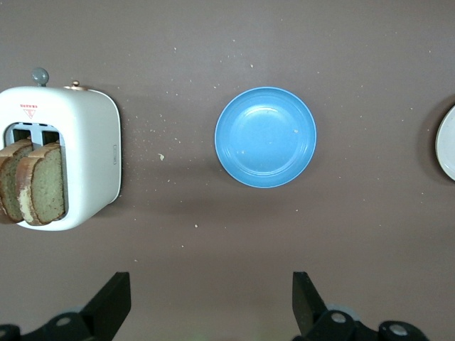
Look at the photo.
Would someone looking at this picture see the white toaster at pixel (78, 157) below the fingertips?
no

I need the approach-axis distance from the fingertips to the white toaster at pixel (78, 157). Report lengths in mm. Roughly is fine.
around 252 mm

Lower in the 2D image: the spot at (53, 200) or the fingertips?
the fingertips

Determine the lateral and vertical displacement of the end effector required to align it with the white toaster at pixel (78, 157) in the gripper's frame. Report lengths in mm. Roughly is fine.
217 mm left, 65 mm up

